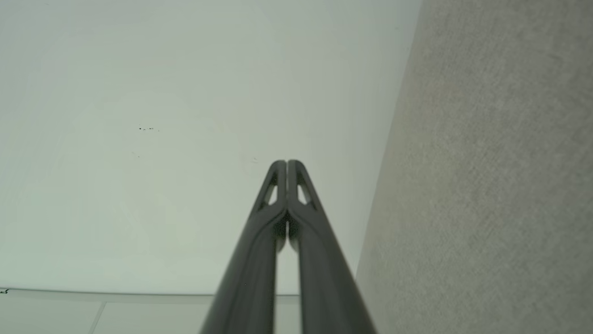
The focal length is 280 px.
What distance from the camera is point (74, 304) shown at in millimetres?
883

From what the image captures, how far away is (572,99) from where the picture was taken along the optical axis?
5.32 inches

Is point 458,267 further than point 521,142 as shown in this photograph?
Yes

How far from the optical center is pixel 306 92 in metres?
0.580

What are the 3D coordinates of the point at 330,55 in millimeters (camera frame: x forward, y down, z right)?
(534, -219, 66)

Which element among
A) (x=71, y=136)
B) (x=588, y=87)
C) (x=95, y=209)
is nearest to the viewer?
(x=588, y=87)

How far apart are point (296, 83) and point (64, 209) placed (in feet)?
2.473

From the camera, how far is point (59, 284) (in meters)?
0.990

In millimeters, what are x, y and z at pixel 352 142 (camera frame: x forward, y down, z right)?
(657, -58, 131)

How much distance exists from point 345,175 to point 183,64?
0.457m

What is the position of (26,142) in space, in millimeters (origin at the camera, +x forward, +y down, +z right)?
(623, -57, -661)

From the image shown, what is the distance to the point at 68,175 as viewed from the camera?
0.684 meters

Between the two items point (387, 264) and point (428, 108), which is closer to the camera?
point (428, 108)

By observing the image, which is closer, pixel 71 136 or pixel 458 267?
pixel 458 267

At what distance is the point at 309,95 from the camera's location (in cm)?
58.4

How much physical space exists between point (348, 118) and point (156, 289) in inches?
36.39

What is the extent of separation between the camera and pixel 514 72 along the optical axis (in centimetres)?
16.9

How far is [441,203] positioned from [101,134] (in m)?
0.702

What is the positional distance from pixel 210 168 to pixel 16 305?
0.850m

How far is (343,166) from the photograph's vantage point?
700 millimetres

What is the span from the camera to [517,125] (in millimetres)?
169

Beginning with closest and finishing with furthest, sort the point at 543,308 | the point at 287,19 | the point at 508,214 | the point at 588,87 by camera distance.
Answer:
the point at 588,87 < the point at 543,308 < the point at 508,214 < the point at 287,19

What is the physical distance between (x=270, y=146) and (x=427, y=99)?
0.430 meters
